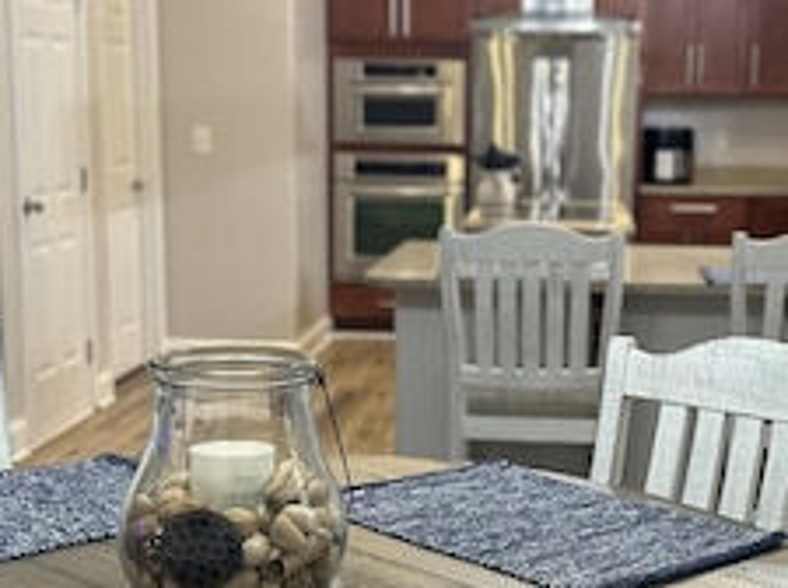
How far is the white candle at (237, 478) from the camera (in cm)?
137.2
